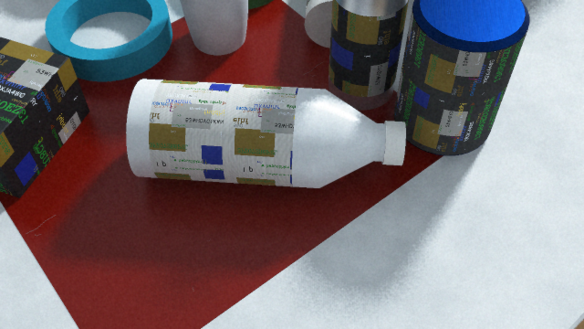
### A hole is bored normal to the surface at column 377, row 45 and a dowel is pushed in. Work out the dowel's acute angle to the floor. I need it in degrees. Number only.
0

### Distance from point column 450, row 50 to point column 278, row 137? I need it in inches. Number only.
4.7

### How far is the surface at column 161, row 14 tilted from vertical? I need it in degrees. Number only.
90

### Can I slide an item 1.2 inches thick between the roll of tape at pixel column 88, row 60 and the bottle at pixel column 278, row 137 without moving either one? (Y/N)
Y

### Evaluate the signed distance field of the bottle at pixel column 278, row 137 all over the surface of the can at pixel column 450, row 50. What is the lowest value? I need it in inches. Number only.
0.6

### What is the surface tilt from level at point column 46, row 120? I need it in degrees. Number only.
90

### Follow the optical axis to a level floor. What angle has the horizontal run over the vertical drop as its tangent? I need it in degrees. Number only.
38

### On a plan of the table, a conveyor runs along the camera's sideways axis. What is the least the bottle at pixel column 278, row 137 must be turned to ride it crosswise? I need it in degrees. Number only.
84

